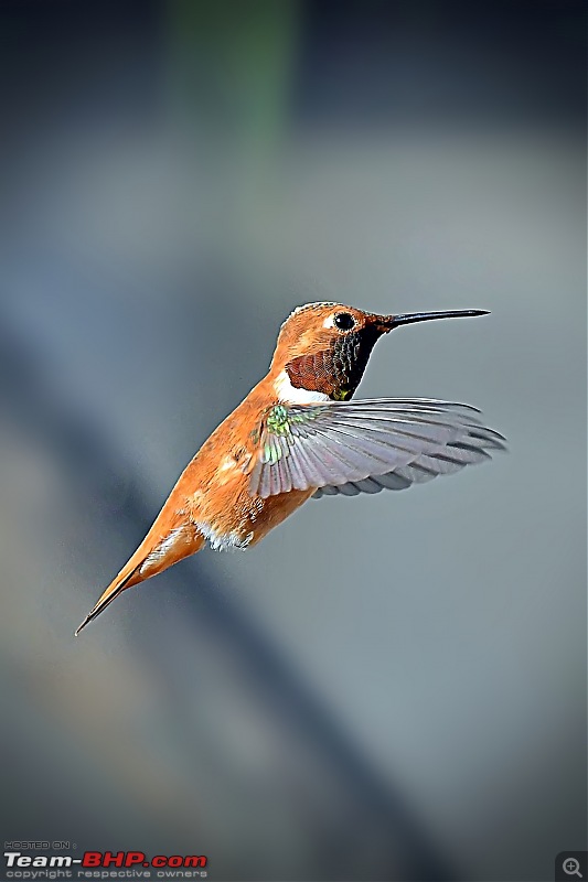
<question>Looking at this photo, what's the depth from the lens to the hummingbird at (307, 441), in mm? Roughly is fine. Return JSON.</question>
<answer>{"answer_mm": 222}</answer>
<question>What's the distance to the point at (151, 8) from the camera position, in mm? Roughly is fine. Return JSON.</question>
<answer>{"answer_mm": 280}</answer>
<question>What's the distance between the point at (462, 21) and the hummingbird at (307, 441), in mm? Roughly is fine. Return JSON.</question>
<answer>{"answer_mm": 100}</answer>
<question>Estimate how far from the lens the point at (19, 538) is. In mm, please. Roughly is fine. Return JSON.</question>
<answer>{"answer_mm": 271}</answer>
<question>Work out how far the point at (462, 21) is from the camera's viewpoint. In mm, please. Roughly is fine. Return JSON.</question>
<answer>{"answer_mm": 278}</answer>
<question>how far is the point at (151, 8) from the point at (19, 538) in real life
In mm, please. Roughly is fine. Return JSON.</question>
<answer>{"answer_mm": 101}</answer>
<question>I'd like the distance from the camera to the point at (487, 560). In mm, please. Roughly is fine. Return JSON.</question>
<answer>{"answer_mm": 276}</answer>
